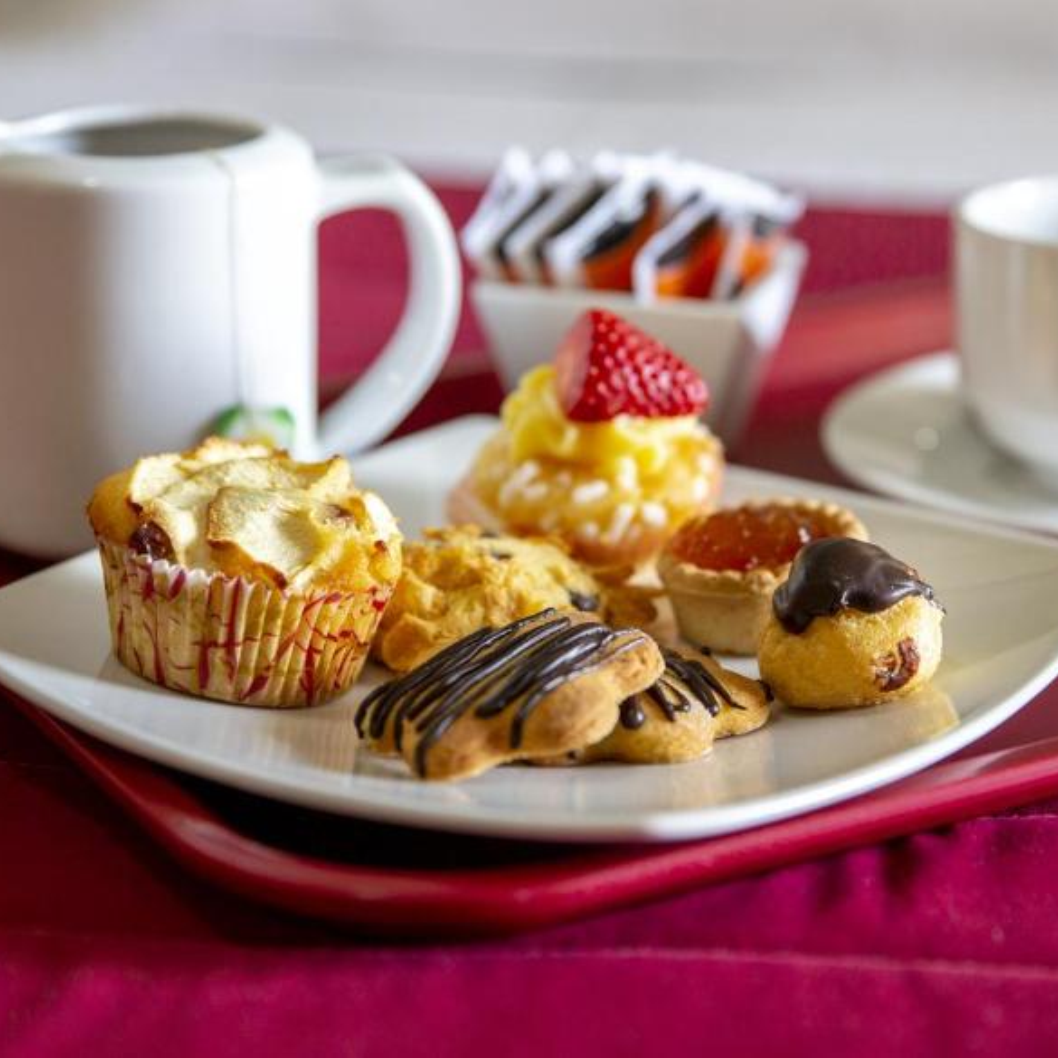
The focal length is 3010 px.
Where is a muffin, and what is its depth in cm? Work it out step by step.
Location: (245, 574)
Edge pixels: (93, 529), (386, 603)
Span in pixels = sqrt((386 - 93)^2 + (603 - 529)^2) = 302 px
Physical span ≈ 5.8 cm
Distance from the camera = focal length * physical span / span in pixels = 3010 * 5.8 / 302 = 57.8 cm
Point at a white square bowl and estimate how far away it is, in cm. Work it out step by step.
Location: (666, 321)
Edge pixels: (478, 317), (782, 337)
Span in pixels = sqrt((782 - 478)^2 + (337 - 317)^2) = 305 px
Physical span ≈ 7.4 cm
Distance from the camera = focal length * physical span / span in pixels = 3010 * 7.4 / 305 = 73.0 cm
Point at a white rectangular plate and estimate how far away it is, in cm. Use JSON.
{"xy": [568, 805], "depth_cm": 53.1}
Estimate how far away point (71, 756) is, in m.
0.565
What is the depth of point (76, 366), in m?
0.636
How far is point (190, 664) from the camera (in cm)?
56.9
